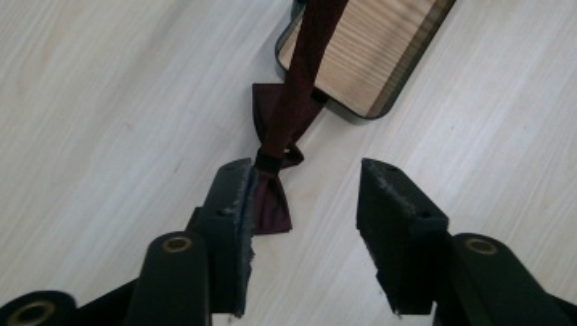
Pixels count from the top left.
the point at <8, 283> → the point at <465, 150> length (metres) = 0.39
the point at <113, 84> distance from lens (metres) = 0.28
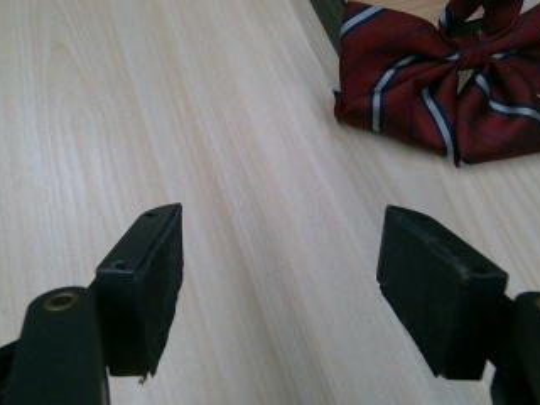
the point at <221, 49> → the point at <473, 34> length (metres) = 0.14
the point at <505, 157> distance from lens (metres) = 0.21
